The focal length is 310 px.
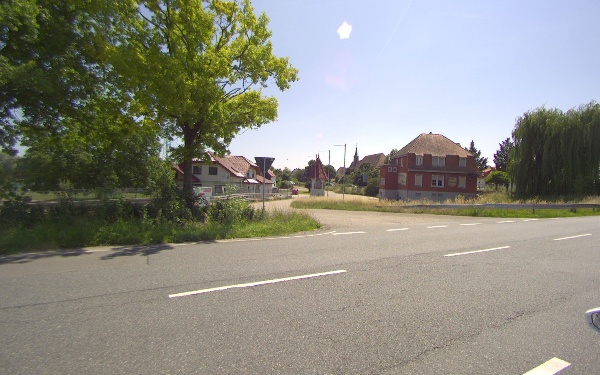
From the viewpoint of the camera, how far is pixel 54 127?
1443 centimetres

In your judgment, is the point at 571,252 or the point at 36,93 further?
the point at 36,93

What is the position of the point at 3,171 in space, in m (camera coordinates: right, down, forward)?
(-10.59, -0.61, 10.89)

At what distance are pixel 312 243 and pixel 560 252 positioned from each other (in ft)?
20.0

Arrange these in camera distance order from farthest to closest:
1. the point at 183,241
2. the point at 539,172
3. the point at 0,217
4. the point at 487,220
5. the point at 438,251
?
the point at 539,172 → the point at 487,220 → the point at 0,217 → the point at 183,241 → the point at 438,251

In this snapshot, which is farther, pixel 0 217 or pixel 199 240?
pixel 0 217

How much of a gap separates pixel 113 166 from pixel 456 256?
114 ft

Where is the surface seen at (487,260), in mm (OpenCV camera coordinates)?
(4055, 1479, 6727)

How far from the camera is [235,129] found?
17308mm

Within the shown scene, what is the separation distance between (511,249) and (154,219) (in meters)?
10.3

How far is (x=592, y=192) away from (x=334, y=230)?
42.4m

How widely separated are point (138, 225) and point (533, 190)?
5484 cm

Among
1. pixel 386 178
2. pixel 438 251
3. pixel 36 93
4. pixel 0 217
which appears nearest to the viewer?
pixel 438 251

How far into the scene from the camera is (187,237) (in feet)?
28.1

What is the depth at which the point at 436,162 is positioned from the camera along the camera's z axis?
2231 inches

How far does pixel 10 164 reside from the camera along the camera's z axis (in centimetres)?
1233

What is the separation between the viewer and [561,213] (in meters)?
20.1

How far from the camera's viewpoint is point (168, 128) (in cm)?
1634

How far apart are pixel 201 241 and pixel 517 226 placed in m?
12.3

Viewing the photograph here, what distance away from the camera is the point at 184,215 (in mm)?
11895

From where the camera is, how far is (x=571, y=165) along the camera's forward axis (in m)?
41.4

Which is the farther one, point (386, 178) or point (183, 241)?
point (386, 178)

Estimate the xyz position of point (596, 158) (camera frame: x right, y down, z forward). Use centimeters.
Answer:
(4216, -434, 4417)
